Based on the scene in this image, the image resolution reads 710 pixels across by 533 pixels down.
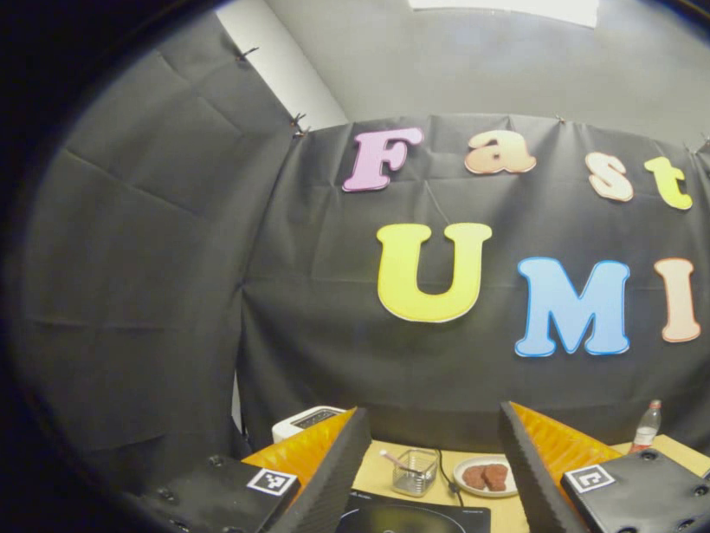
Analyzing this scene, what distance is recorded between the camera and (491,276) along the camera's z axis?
72.6cm

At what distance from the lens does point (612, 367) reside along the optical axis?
484 mm

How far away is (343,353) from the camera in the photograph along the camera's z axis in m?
0.828

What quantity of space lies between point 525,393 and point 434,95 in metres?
2.981

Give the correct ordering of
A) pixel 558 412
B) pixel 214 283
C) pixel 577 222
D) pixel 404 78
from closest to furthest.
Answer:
pixel 558 412, pixel 577 222, pixel 214 283, pixel 404 78

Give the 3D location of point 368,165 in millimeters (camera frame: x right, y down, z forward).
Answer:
(35, -478, 1099)

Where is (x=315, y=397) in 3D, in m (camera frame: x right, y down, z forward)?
(-0.157, 0.486, 0.834)

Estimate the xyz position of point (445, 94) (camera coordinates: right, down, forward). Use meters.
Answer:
(0.758, -2.027, 2.225)

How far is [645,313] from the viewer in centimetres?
47.3

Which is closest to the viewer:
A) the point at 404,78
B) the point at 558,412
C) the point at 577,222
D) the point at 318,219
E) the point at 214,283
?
the point at 558,412

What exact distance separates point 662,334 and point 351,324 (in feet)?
3.374

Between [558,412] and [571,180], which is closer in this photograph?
[558,412]

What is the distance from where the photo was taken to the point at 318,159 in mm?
1237

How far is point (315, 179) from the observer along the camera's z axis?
1165 millimetres

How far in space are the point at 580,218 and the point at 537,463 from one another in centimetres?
92.7

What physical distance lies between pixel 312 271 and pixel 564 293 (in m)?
0.814

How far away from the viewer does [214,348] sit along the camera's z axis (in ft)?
2.667

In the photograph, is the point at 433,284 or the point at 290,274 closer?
the point at 433,284

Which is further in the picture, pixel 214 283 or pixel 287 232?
pixel 287 232

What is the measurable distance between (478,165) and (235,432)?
56.69 inches

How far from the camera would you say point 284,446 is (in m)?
0.098

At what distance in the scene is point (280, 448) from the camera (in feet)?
0.315

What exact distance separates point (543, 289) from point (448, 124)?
93.0cm
